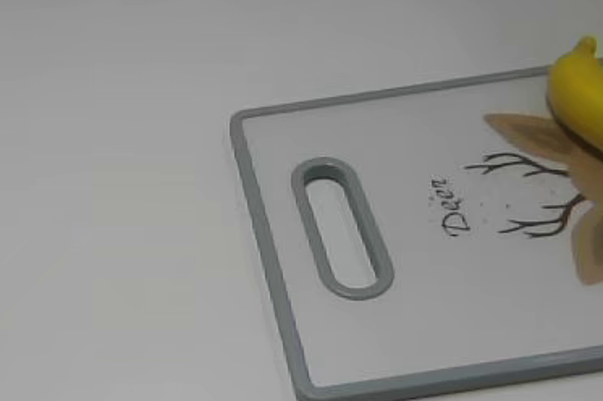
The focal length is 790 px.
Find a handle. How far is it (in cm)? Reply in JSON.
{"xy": [316, 170], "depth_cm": 48.7}
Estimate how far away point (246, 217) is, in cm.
47.3
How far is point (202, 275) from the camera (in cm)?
44.7
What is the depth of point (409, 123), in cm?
50.6
